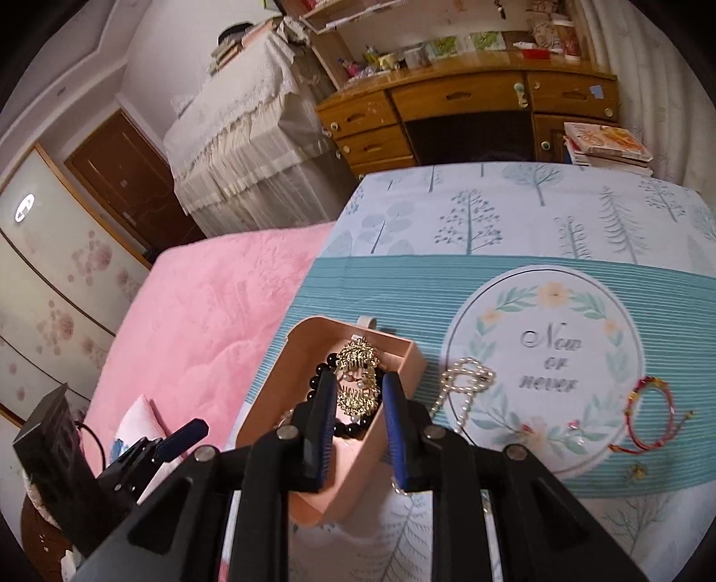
Taking 33in as the threshold, is the surface at (373, 212) beyond it from the camera? Answer yes or no. No
which is nearer, the surface at (194, 263) or the surface at (144, 444) surface at (144, 444)
whats closer to the camera the surface at (360, 388) or the surface at (155, 342) surface at (360, 388)
Please report the distance between the lens and the surface at (303, 89). Use inches. A rough figure will do. Just the number. 37
